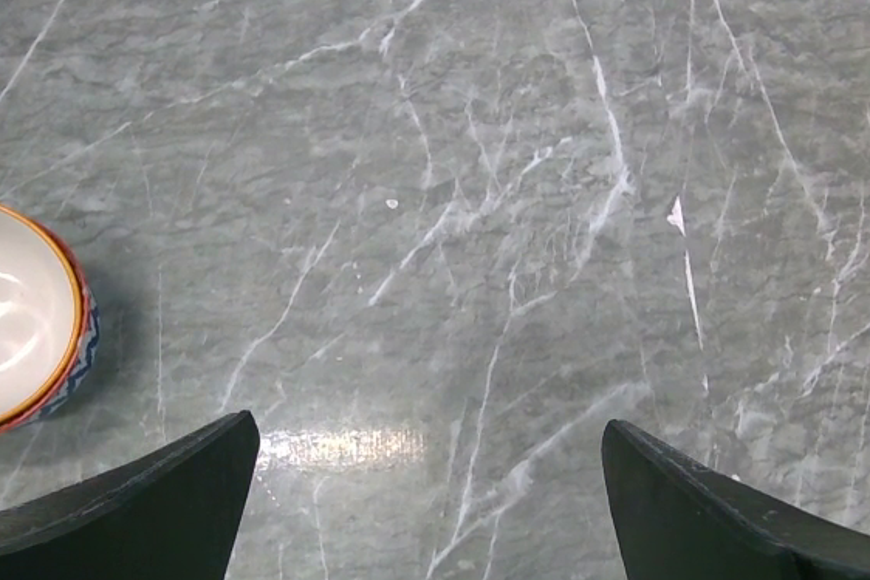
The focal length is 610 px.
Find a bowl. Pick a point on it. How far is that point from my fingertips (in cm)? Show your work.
Where the fingertips would meet: at (427, 431), depth ≈ 14.9 cm
Bowl: at (28, 313), depth ≈ 31.4 cm
Forward = object depth − fingertip depth = 31.4 − 14.9 = 16.5 cm
Right of the fingertips ≈ -21.6 cm
Down from the fingertips ≈ -4.2 cm
Distance = √(forward² + right² + down²) = √(16.5² + (-21.6)² + (-4.2)²) = 27.5 cm
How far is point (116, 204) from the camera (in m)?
0.366
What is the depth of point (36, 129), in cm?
37.7
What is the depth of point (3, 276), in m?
0.304
